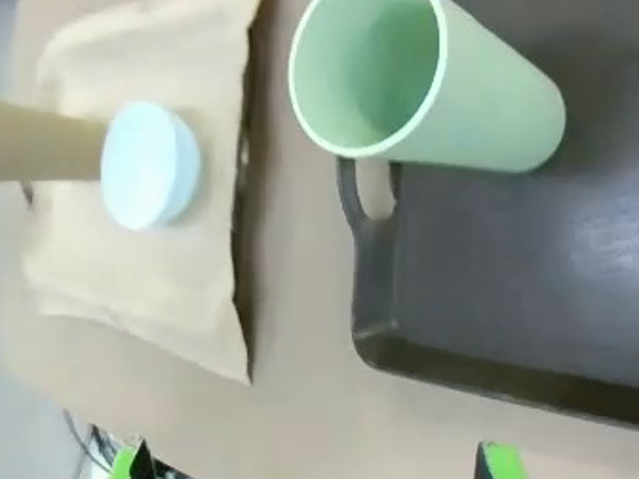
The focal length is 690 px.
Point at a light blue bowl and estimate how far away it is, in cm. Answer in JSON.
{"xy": [151, 153], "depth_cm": 58.5}
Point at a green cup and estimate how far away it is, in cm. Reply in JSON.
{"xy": [396, 73], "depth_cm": 36.0}
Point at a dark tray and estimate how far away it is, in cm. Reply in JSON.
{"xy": [556, 286], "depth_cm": 40.1}
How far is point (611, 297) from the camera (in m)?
0.377
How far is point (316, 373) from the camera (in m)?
0.540
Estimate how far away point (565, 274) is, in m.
0.396
